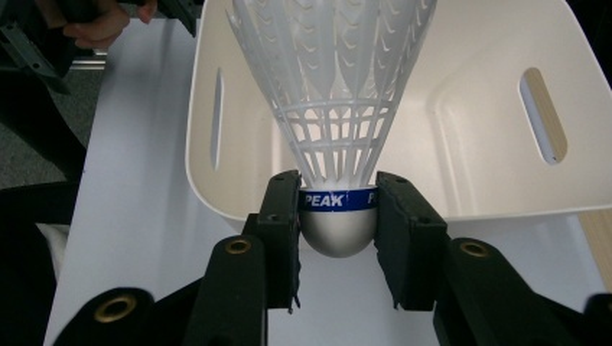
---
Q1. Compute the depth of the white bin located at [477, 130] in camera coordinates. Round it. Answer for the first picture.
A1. 12 in

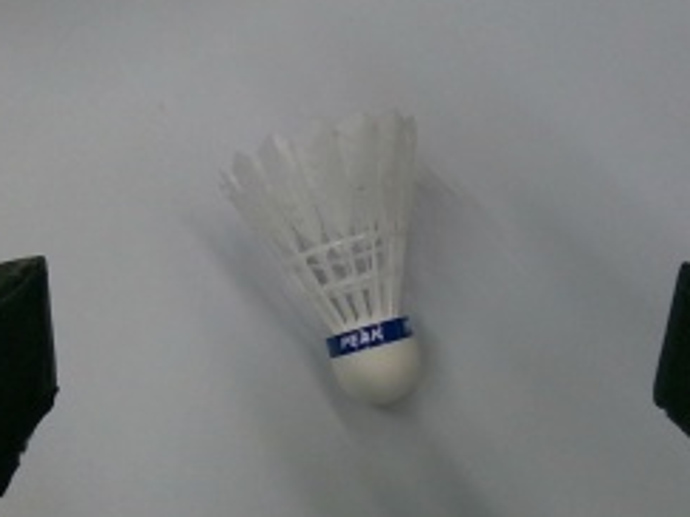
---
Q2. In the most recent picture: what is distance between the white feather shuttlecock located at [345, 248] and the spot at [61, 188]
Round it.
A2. 5 in

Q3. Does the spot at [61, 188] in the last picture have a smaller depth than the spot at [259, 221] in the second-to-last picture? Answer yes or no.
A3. no

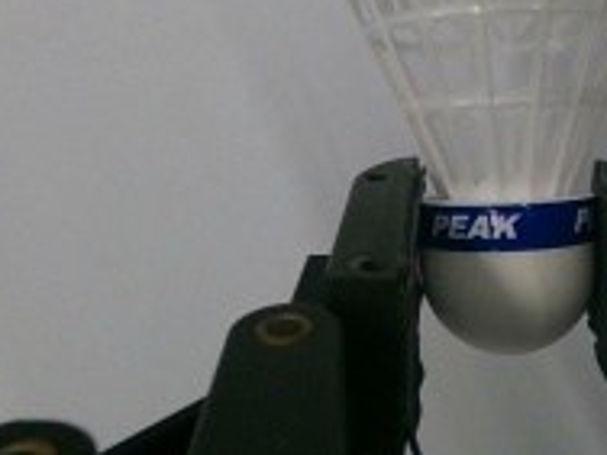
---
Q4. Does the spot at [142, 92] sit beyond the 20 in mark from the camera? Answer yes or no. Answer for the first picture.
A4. no

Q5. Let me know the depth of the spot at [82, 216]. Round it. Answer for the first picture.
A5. 12 in

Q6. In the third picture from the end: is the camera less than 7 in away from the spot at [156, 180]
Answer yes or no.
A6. no

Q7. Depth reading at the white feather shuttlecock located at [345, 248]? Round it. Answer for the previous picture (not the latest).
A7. 7 in

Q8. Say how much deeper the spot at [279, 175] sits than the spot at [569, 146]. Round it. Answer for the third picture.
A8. 4 in

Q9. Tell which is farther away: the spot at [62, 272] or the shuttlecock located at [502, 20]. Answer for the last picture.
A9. the spot at [62, 272]

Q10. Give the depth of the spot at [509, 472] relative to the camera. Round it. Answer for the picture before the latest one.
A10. 7 in

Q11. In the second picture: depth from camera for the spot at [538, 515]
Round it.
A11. 7 in

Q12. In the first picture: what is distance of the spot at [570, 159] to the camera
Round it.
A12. 9 in

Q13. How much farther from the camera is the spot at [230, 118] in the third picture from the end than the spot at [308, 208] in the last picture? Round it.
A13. 4 in

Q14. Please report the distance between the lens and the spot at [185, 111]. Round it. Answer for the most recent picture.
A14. 7 in

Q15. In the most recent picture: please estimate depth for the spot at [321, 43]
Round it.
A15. 7 in

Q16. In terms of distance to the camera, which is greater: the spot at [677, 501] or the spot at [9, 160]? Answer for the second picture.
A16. the spot at [9, 160]

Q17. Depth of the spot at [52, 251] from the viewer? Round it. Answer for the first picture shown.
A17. 15 in

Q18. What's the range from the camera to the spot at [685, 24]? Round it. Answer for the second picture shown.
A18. 10 in

